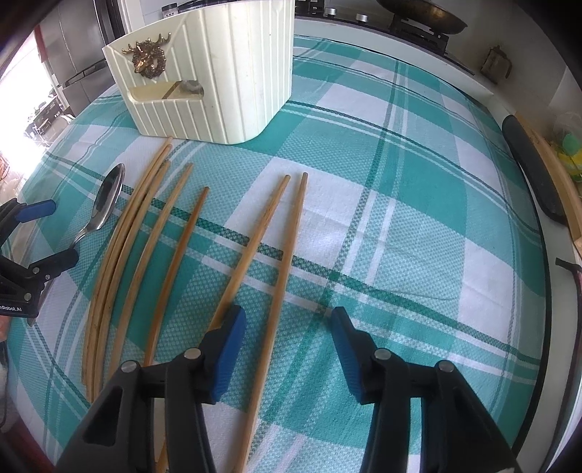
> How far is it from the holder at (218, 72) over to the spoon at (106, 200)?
13.6 cm.
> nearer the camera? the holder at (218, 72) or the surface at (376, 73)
The holder at (218, 72).
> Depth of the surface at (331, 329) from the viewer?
11.8 cm.
